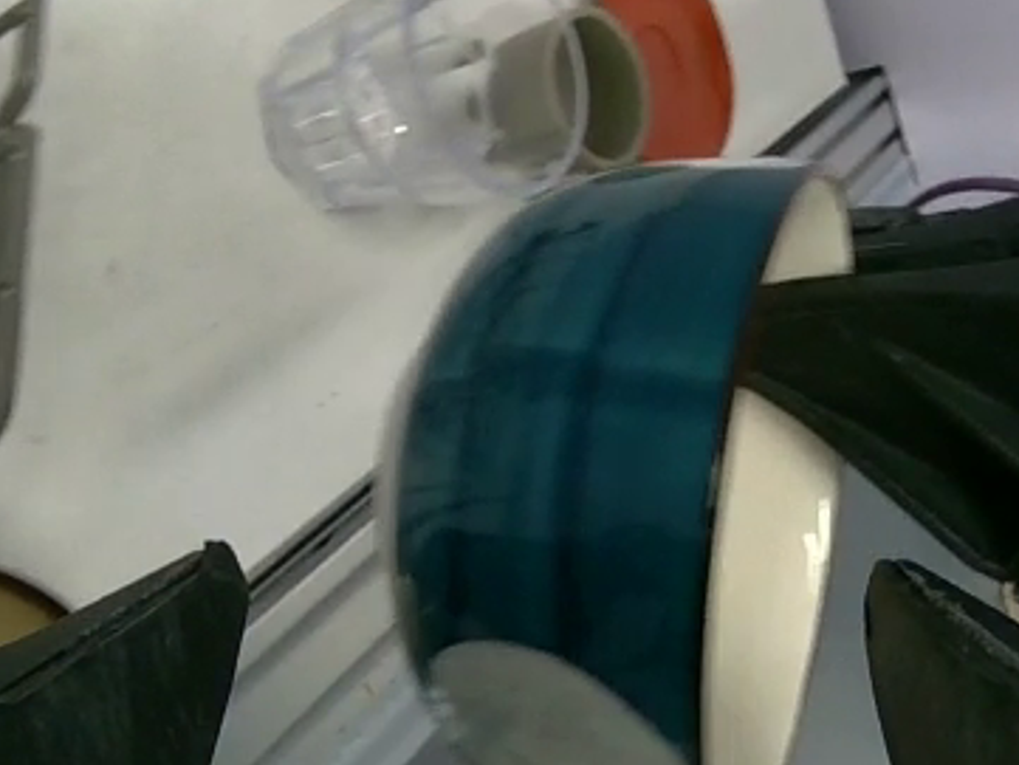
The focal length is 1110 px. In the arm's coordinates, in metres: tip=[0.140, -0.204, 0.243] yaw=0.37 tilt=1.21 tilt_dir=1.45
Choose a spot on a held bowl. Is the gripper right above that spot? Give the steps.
Held bowl: at (602, 481)
Spot straight below the gripper: (550, 576)
Offset right in the picture ≈ -0.008 m, after correcting for the viewing angle (in raw pixels, the point is right of the landing spot)
Offset up in the picture ≈ 0.013 m
Picture right, in the arm's axes = (cos(yaw), sin(yaw)) = (cos(0.37), sin(0.37)) = (0.932, 0.362)
Picture up, in the arm's axes = (-sin(yaw), cos(yaw)) = (-0.362, 0.932)
Move = offset right · picture right + offset up · picture up = -0.008 · (0.932, 0.362) + 0.013 · (-0.362, 0.932) = (-0.012, 0.009) m
Goal = tip + move = (0.140, -0.204) + (-0.012, 0.009) = (0.128, -0.195) m
Distance to move = √((-0.012)² + 0.009²) = 0.015 m
Lined up (within 0.02 m)? 0.015 < 0.02, so yes
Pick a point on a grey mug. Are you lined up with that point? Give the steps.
Grey mug: at (560, 86)
Spot straight below the gripper: (550, 576)
Offset right in the picture ≈ 0.194 m
Offset up in the picture ≈ 0.179 m
Picture right, in the arm's axes = (cos(yaw), sin(yaw)) = (cos(0.37), sin(0.37)) = (0.932, 0.362)
Picture up, in the arm's axes = (-sin(yaw), cos(yaw)) = (-0.362, 0.932)
Move = offset right · picture right + offset up · picture up = 0.194 · (0.932, 0.362) + 0.179 · (-0.362, 0.932) = (0.116, 0.237) m
Goal = tip + move = (0.140, -0.204) + (0.116, 0.237) = (0.256, 0.033) m
Distance to move = √(0.116² + 0.237²) = 0.264 m
Lined up (within 0.02 m)? 0.264 ≥ 0.02, so no
